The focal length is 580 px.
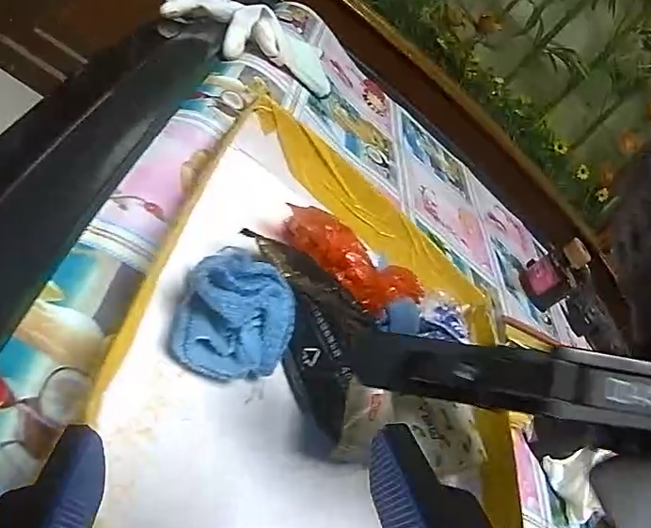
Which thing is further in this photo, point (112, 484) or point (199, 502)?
point (199, 502)

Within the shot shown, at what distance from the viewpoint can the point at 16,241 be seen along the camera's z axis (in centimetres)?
20.7

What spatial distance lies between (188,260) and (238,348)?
0.06m

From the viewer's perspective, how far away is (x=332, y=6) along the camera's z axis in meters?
1.30

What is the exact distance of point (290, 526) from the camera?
8.44 inches

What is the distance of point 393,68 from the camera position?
1.38m

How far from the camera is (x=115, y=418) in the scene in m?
0.19

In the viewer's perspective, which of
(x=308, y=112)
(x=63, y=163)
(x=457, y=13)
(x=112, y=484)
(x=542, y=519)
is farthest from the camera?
(x=457, y=13)

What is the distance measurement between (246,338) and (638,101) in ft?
5.47

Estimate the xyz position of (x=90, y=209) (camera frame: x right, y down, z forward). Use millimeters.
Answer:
(-106, -26, 249)

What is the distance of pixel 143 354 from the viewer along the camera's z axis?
0.21 m

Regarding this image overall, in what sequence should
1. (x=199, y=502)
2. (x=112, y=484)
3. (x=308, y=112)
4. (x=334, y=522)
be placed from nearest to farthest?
(x=112, y=484)
(x=199, y=502)
(x=334, y=522)
(x=308, y=112)

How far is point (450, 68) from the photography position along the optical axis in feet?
4.69

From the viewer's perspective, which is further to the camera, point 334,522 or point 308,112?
point 308,112

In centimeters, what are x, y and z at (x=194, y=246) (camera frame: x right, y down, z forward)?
(-6.3, -0.9, 27.4)

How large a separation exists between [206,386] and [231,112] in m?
0.23

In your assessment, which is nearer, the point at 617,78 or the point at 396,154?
the point at 396,154

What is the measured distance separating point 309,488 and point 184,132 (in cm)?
22.3

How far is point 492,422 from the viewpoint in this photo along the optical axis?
33.0 cm

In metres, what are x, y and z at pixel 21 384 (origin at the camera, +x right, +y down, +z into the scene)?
(-0.101, 0.041, 0.173)

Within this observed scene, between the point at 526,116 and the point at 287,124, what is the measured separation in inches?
53.35

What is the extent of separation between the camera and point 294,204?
1.225ft

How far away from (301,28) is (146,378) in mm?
532
